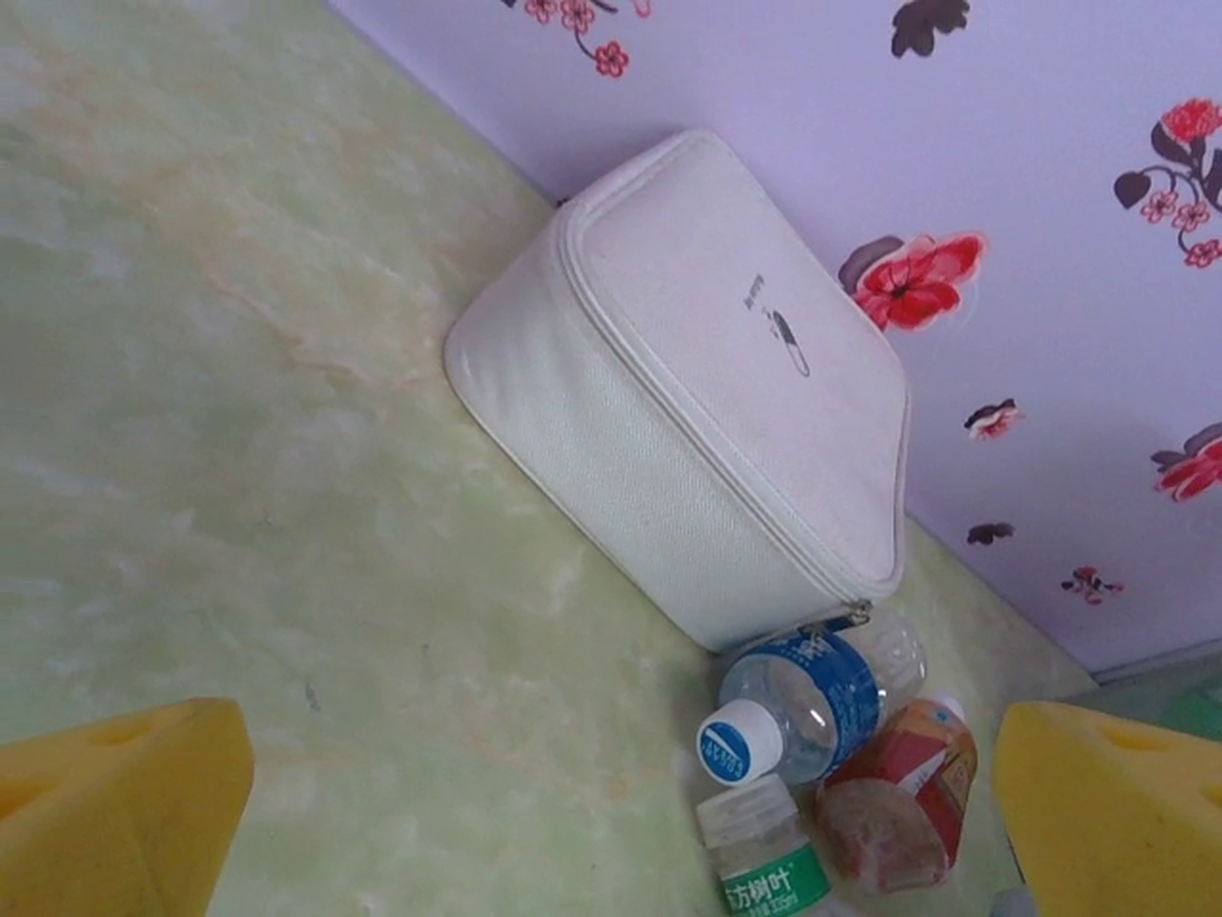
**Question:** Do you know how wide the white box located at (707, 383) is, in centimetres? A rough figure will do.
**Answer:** 21 centimetres

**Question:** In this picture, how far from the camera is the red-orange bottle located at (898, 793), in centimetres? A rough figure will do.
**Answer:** 34 centimetres

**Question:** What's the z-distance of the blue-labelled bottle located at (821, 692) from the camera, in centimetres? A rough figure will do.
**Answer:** 33 centimetres

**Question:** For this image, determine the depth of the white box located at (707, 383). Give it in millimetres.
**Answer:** 316 millimetres

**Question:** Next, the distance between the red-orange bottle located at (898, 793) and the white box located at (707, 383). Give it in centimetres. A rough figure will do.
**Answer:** 21 centimetres

